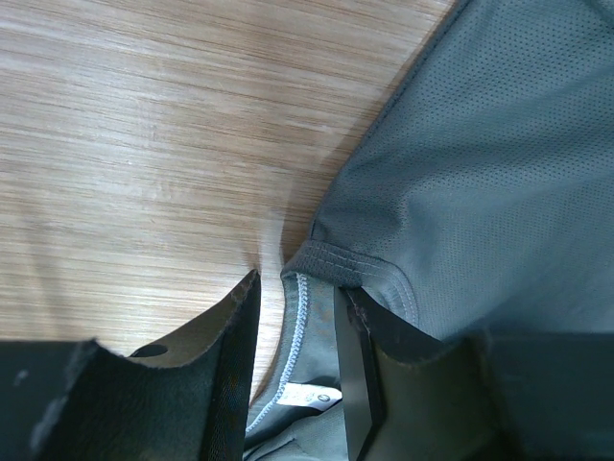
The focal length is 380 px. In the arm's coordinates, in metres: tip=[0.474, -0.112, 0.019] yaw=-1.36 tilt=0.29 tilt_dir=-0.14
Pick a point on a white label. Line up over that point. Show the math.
White label: pixel (318, 398)
Where the gripper would land: (299, 278)
Gap right in the picture ~ 0.011 m
Gap up in the picture ~ -0.087 m
Picture right, in the arm's axes = (cos(yaw), sin(yaw)) = (cos(-1.36), sin(-1.36)) = (0.209, -0.978)
Picture up, in the arm's axes = (-sin(yaw), cos(yaw)) = (0.978, 0.209)
Move = gap right * picture right + gap up * picture up = 0.011 * (0.209, -0.978) + (-0.087) * (0.978, 0.209) = (-0.083, -0.029) m
Target = tip + move = (0.474, -0.112) + (-0.083, -0.029) = (0.391, -0.141) m
Distance to move = sqrt((-0.083)**2 + (-0.029)**2) = 0.088 m
Lined up already (within 0.02 m)? 0.088 >= 0.02, so no
